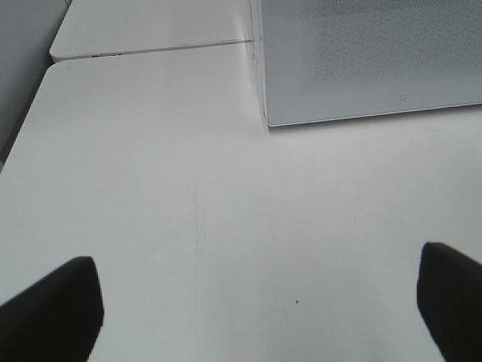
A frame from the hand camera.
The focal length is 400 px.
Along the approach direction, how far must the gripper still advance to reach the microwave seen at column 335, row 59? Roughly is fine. ~38 cm
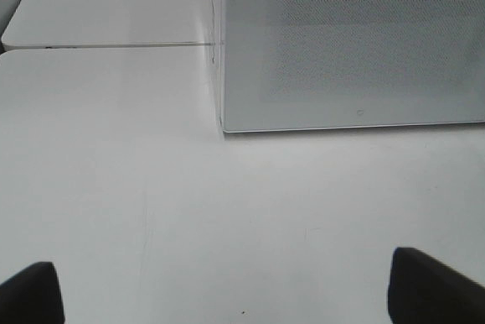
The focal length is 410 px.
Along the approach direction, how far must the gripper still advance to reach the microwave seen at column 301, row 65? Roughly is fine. ~34 cm
